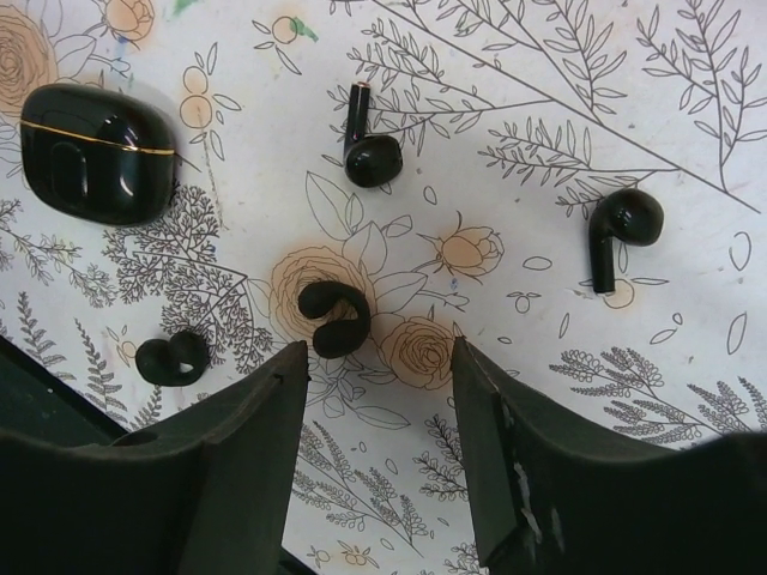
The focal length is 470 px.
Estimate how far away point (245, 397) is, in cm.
9.7
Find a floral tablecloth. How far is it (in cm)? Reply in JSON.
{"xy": [670, 395], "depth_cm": 14.6}
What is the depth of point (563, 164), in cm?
13.7
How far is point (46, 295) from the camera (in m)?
0.201
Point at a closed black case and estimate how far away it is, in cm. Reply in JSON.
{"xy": [97, 150], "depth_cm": 14.9}
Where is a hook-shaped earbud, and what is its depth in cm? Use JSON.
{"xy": [358, 321], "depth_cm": 16.1}
